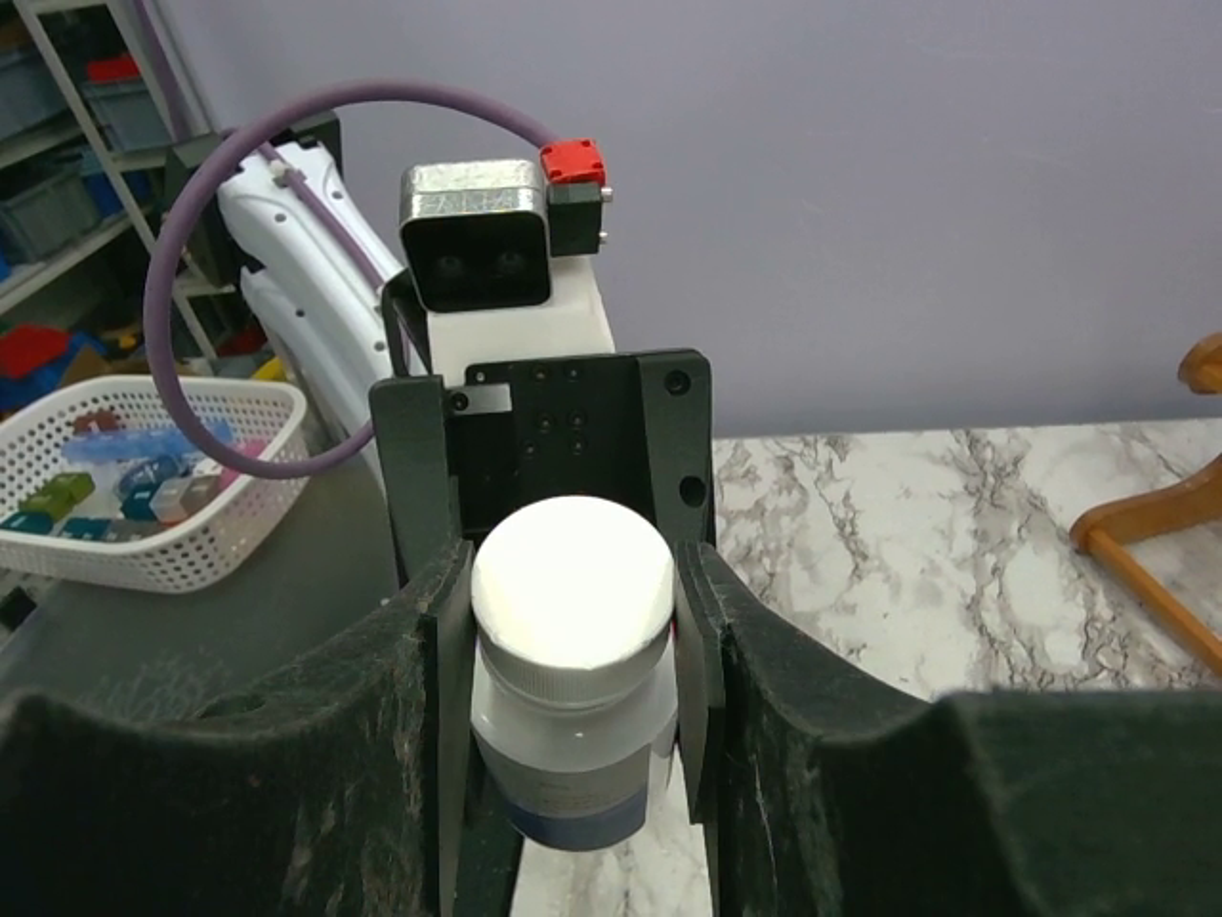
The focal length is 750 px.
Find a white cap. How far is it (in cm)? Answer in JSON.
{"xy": [575, 574], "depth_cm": 13.9}
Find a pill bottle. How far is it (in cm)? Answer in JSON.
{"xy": [575, 702], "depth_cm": 13.5}
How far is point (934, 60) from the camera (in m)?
0.55
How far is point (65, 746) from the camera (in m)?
0.03
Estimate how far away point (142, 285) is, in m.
2.62
